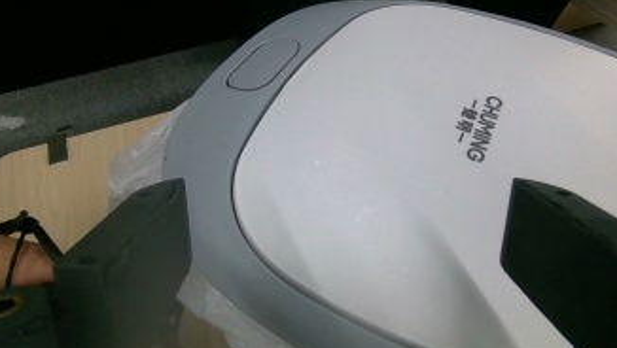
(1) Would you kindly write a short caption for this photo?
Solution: A gripper's dark fingers frame a rounded grey and white object with a smooth top.
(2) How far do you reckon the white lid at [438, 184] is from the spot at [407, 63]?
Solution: The distance is about 6.7 cm.
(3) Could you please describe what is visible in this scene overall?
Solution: A large, rounded grey and white object with dark lettering on its top fills much of the view, with crinkled clear plastic beside it. Two dark gripper fingers reach in from the left and right, and a light wood-look surface is visible on the left. The top of the picture is mostly very dark.
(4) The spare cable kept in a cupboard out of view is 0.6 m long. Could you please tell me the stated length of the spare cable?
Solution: 0.6 m
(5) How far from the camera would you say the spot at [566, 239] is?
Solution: Maybe 7.5 cm.
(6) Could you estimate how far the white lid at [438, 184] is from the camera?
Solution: 14.1 cm, roughly.
